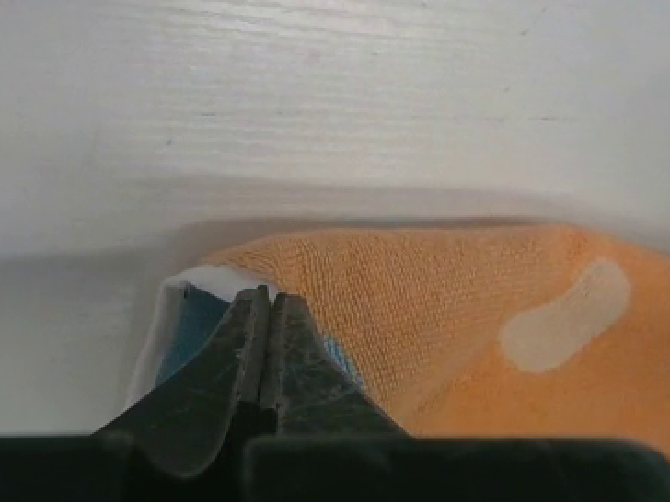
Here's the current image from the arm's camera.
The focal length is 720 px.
The estimated depth of the spot at <98, 221> from the camera is 16 cm.
Relative to the camera, the spot at <17, 276> sits at a depth of 16 cm.
By my estimate, the spot at <398, 359> is 20 cm from the camera.
By my estimate, the spot at <142, 353> is 18 cm from the camera.
How much farther the spot at <253, 295> is than the spot at <148, 410> from the camera: 5 cm.
The camera sees the spot at <652, 149> at a depth of 24 cm.
Straight-line distance, the spot at <253, 295> to the spot at <98, 221>: 5 cm.
